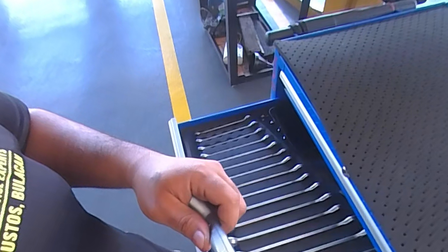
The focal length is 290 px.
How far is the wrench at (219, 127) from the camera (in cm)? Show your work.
Edge pixels: (194, 134), (250, 116)
Actual span across the line of sight ≈ 14.8 cm
Span in the image = √((250 − 194)² + (134 − 116)²) = 59 px
Distance = focal length × actual span / span in the image = 290 × 14.8 / 59 = 72.7 cm
